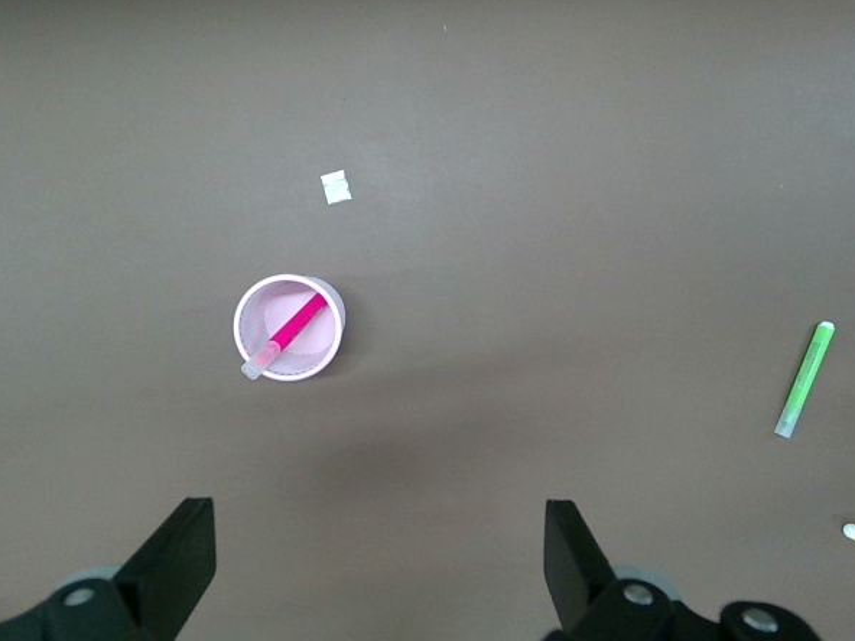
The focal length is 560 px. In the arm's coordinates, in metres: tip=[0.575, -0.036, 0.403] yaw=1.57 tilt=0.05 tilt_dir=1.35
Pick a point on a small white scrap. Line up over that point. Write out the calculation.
Small white scrap: at (337, 186)
Where the gripper would land: (388, 322)
Offset right in the image ~ -0.048 m
Offset up in the image ~ 0.137 m
Image right, in the arm's axes = (cos(yaw), sin(yaw)) = (cos(1.57), sin(1.57)) = (0.001, 1.000)
Image up, in the arm's axes = (-sin(yaw), cos(yaw)) = (-1.000, 0.001)
Move = offset right * image right + offset up * image up = -0.048 * (0.001, 1.000) + 0.137 * (-1.000, 0.001) = (-0.137, -0.048) m
New position = tip + move = (0.575, -0.036) + (-0.137, -0.048) = (0.438, -0.084) m
Length of the move = sqrt((-0.137)**2 + (-0.048)**2) = 0.145 m
Lined up to begin with (within 0.02 m)? 0.145 >= 0.02, so no
